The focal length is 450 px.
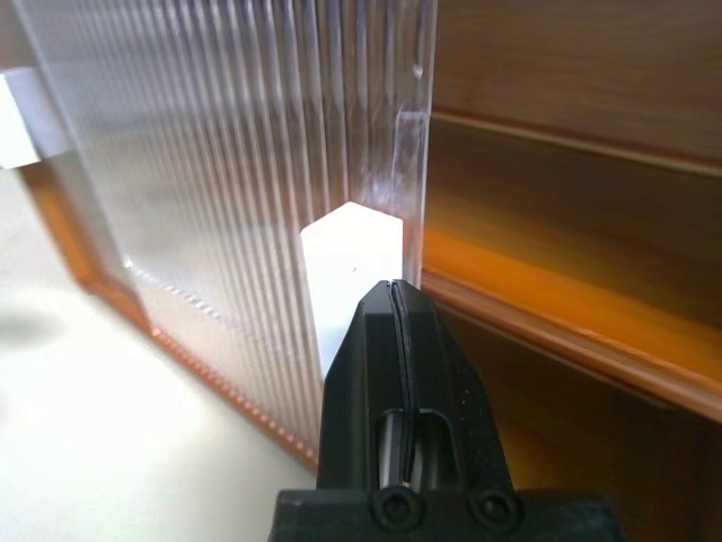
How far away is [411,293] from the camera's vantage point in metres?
0.098

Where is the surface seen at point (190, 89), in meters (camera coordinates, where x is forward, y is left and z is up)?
(0.201, 0.075, 0.082)

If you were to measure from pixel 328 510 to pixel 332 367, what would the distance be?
0.092 feet

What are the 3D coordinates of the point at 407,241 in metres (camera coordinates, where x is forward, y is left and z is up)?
(0.117, -0.014, 0.008)

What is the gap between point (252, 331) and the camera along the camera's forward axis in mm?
266

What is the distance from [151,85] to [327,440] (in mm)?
213

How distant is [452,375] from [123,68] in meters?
0.240

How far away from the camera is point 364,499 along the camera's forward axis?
59 mm

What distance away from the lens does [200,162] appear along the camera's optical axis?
211mm

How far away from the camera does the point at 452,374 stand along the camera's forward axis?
7.6 cm

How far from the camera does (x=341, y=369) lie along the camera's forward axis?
0.264 feet

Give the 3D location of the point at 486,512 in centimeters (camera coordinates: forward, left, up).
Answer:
(6.0, -1.8, -3.3)

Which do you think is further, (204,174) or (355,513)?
(204,174)

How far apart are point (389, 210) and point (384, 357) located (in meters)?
0.049

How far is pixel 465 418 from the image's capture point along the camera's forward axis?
0.232 feet

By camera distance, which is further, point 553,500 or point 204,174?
point 204,174

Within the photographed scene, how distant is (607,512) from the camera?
0.196 feet

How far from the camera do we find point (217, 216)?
0.222 metres

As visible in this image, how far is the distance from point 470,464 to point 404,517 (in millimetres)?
14

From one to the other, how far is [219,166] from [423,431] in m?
0.169
